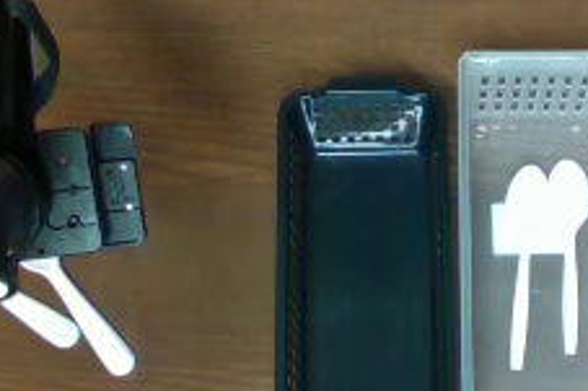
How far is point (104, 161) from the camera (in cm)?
63.0
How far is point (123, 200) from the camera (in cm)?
62.8
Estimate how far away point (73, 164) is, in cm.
60.3
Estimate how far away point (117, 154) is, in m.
0.63
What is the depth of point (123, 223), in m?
0.63
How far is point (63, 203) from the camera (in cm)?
60.5
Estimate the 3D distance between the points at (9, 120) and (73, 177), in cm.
9.3
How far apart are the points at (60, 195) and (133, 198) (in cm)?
4.0
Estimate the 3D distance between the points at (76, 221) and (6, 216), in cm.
12.5
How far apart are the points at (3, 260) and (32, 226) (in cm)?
8.7
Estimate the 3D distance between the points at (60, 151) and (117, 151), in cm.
3.6
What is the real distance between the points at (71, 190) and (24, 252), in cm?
4.0
